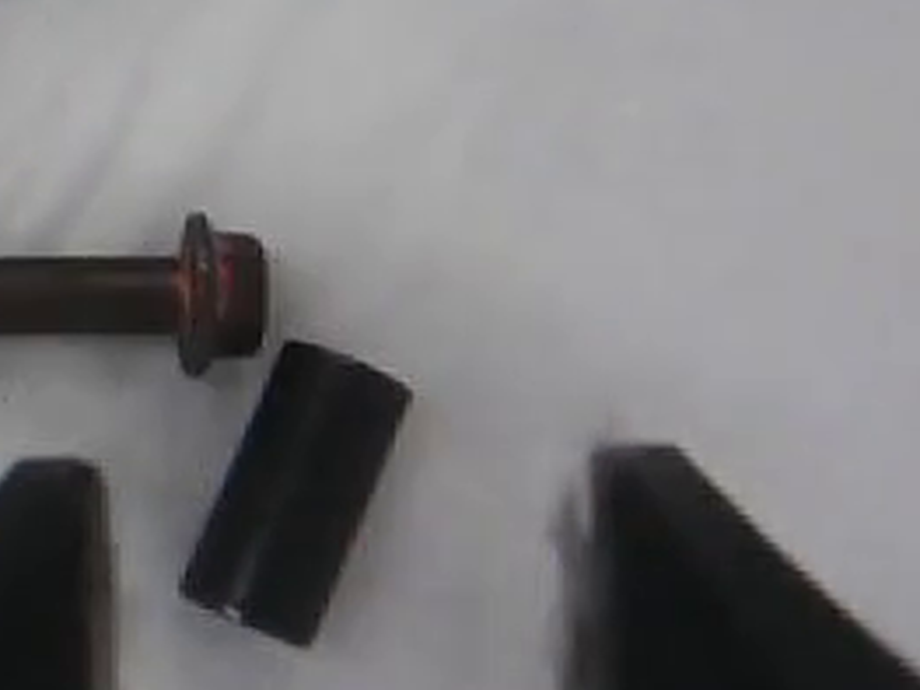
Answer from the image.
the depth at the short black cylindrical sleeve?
around 8.2 inches

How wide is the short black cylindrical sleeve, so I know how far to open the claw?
around 0.7 inches

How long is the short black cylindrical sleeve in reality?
around 1.3 inches

